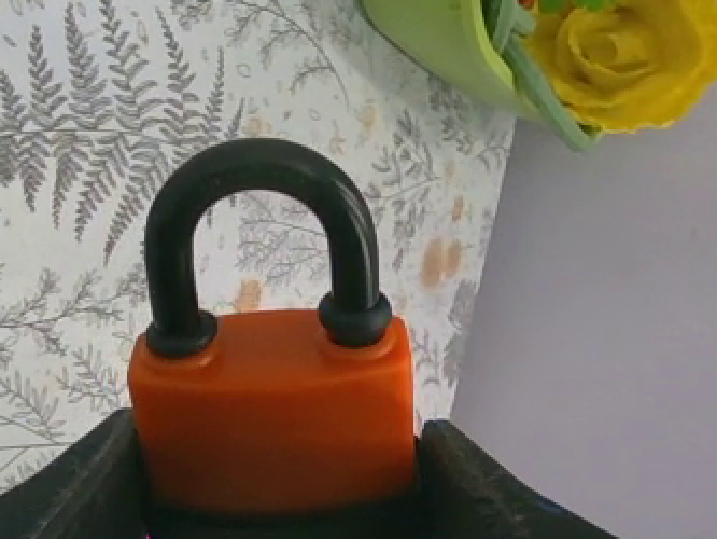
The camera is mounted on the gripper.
| depth at the spot at pixel 91,98 | 30.9 centimetres. |
| distant one of the spot at pixel 52,341, the spot at pixel 591,35 | The spot at pixel 591,35. |
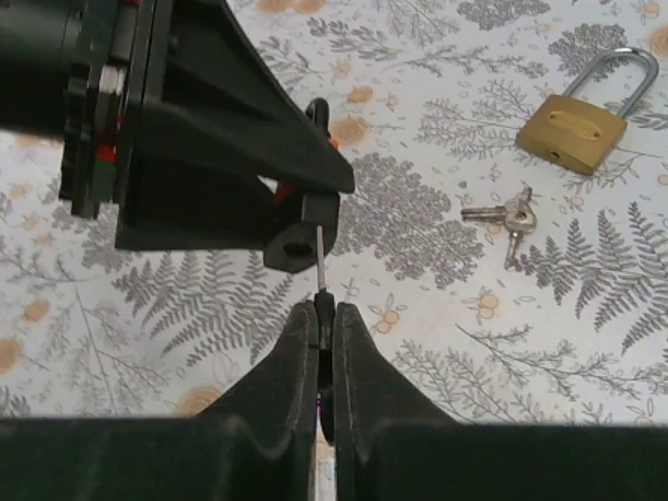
| depth at the spot at pixel 403,330 | 36.4 centimetres. |
| distant one of the spot at pixel 91,282, the spot at pixel 230,161 | The spot at pixel 91,282. |
